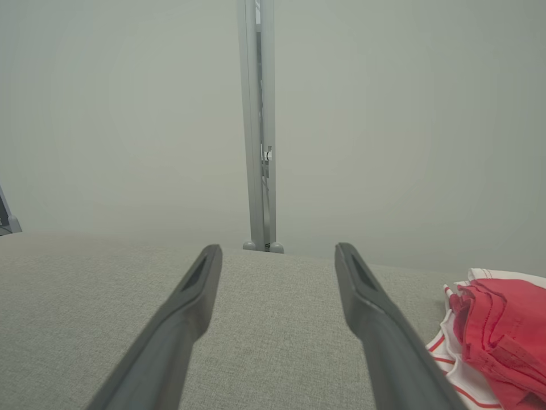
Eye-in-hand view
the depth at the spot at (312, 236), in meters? 0.712
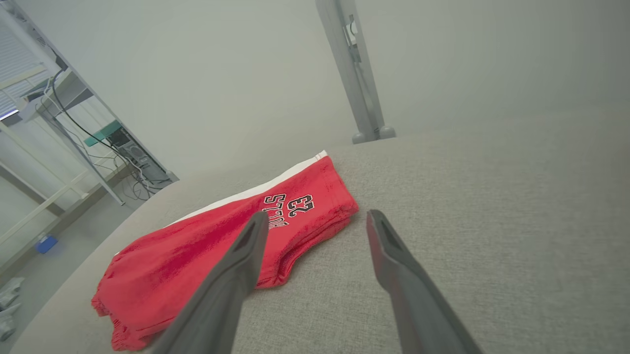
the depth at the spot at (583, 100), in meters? 0.425
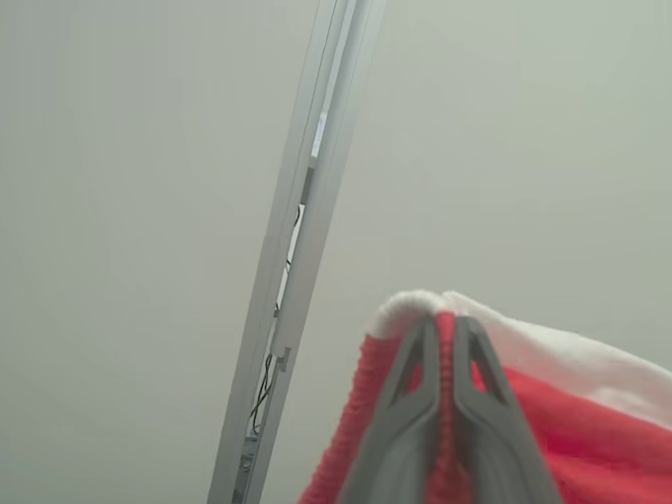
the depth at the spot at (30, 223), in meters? 0.555
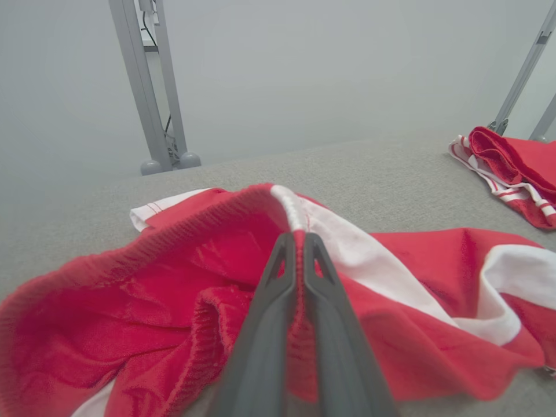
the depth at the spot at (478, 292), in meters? 0.131
